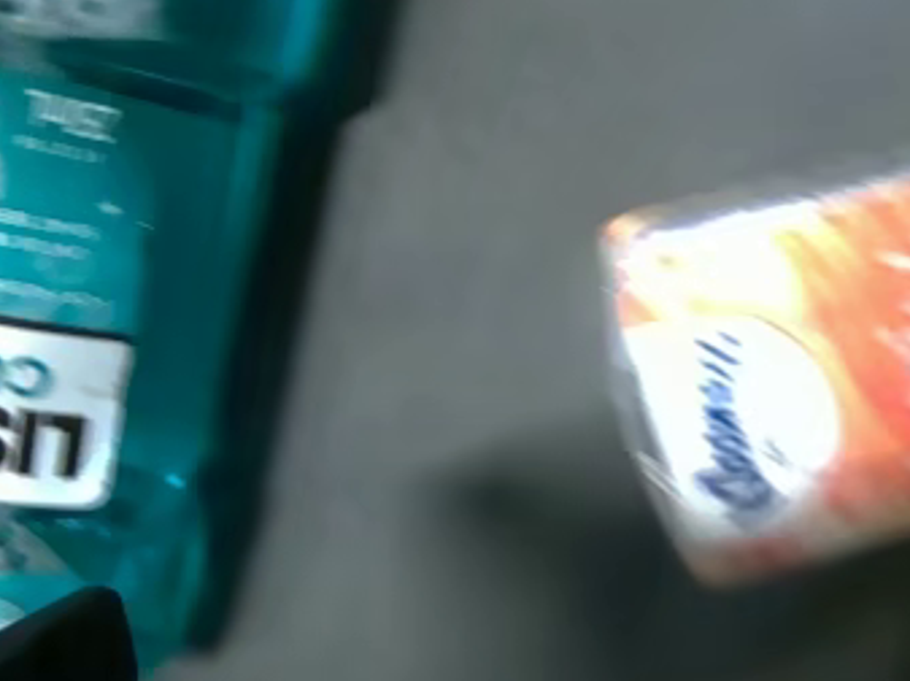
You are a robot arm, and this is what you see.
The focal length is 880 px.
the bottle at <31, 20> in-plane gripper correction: 63 mm left / 60 mm up.
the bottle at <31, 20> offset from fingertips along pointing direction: 42 mm.
